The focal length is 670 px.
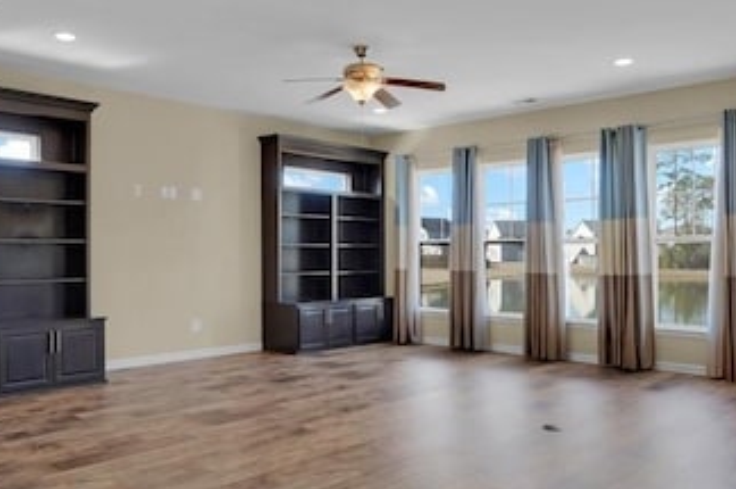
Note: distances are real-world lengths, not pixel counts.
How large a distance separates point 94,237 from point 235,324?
6.49ft

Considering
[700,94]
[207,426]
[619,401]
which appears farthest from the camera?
[700,94]

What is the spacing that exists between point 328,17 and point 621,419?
344 cm

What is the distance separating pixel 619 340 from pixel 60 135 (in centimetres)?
579

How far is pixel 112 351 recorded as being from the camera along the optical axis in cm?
641

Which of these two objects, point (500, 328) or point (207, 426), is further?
point (500, 328)

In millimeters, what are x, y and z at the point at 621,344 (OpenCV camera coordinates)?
(2513, 1002, 6854)

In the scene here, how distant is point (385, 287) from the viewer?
902 cm

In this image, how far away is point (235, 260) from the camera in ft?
25.0

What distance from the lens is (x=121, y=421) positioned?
14.7 feet

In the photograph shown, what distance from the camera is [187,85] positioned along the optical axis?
6429mm

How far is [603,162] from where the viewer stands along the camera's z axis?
7.02 metres

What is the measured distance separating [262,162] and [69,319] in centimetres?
302

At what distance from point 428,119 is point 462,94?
4.31 ft

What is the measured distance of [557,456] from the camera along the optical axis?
3.88m

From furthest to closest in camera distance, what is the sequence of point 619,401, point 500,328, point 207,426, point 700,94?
point 500,328 → point 700,94 → point 619,401 → point 207,426

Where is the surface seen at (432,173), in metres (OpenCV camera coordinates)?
(0.82, -0.91, 8.75)

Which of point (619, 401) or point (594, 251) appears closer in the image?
point (619, 401)

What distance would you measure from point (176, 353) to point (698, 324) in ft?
17.2

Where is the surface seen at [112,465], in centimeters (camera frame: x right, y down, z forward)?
(-140, 121, 357)

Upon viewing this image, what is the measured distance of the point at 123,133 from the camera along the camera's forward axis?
21.7 feet

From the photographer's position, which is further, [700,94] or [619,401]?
[700,94]

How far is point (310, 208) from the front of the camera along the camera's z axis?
8.46 meters
